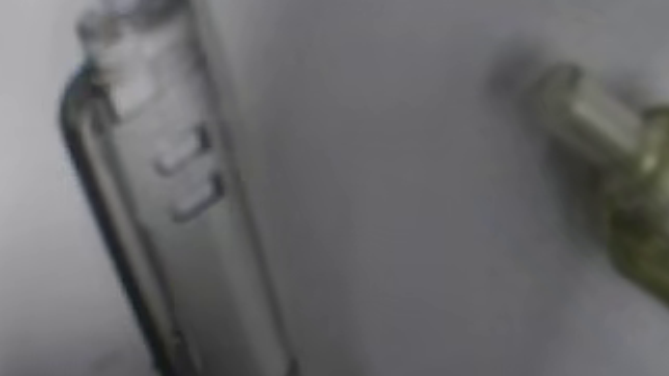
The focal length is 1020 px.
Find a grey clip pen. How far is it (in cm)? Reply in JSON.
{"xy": [144, 115], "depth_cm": 9.9}
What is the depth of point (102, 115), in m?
0.098
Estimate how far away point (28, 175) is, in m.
0.108
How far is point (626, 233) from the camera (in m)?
0.106
